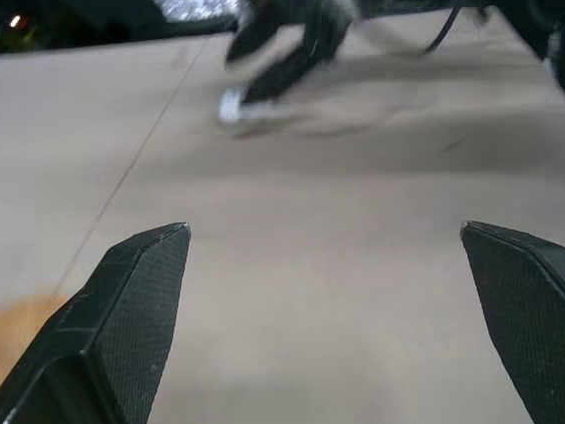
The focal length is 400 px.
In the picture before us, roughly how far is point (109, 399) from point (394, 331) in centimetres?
16.2

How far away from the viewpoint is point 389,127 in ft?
1.100

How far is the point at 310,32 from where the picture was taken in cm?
29.7

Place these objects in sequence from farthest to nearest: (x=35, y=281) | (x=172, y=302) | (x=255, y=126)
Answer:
(x=255, y=126) → (x=35, y=281) → (x=172, y=302)

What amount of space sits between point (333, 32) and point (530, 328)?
0.269m

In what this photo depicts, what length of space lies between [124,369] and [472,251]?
0.080 m

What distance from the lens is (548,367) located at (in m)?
0.066

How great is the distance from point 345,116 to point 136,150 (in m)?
0.206

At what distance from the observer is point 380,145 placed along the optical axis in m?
0.320

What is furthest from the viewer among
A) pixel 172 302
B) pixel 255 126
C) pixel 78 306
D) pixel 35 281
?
pixel 255 126

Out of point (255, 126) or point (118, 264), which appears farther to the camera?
point (255, 126)

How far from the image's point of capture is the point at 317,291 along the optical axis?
8.93 inches

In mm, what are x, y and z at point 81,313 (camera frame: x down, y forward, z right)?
(16, 62, -32)

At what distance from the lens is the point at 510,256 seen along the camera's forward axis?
78 mm

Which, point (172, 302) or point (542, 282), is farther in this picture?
point (172, 302)

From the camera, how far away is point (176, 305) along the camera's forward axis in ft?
0.304

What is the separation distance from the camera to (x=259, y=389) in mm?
181

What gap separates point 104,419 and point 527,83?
416 mm

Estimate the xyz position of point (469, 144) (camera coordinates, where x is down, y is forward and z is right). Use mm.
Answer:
(-53, 304, 147)

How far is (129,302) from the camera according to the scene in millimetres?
67

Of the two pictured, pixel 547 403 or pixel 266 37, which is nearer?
pixel 547 403

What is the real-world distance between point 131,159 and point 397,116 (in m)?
0.252

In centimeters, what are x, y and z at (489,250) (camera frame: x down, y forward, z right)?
(0.9, 8.6, 4.6)
